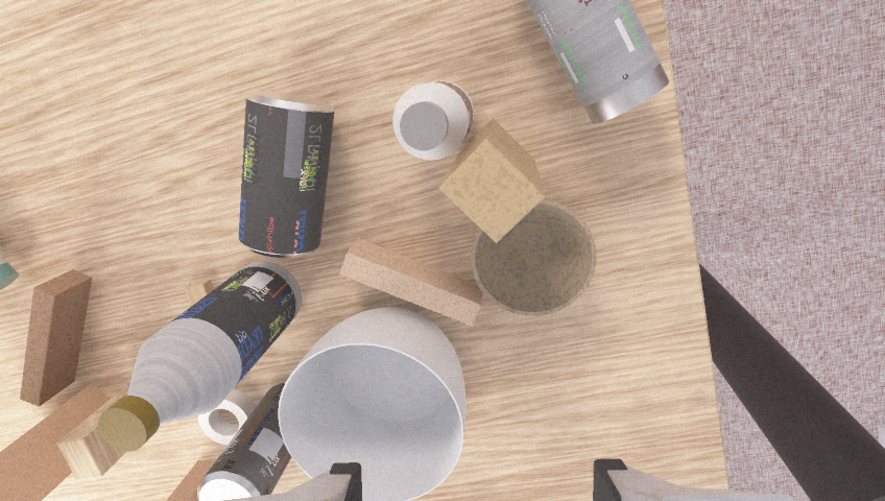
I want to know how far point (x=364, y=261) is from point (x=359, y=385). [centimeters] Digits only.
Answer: 14.5
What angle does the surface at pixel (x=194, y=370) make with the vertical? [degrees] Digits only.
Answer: 26
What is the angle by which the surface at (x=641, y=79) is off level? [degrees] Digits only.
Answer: 18
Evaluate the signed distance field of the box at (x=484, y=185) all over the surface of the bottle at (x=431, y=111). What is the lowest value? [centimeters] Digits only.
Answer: 0.6
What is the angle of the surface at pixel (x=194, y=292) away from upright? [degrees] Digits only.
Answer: 89
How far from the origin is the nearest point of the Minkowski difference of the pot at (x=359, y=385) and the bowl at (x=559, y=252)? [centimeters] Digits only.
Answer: 5.5
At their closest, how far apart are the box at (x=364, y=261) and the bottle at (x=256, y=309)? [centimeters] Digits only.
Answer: 5.9
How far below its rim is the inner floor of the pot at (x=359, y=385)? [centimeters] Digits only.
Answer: 9.3
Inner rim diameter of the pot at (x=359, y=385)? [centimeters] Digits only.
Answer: 14.6
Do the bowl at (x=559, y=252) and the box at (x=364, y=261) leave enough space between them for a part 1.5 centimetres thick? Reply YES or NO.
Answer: NO
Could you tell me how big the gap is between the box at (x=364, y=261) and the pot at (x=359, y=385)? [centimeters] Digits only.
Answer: 1.5
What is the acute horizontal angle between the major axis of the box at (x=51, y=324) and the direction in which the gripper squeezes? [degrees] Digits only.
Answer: 68
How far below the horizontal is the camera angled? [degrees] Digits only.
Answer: 71
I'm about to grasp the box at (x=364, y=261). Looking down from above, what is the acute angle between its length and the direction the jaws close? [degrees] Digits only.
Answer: 21
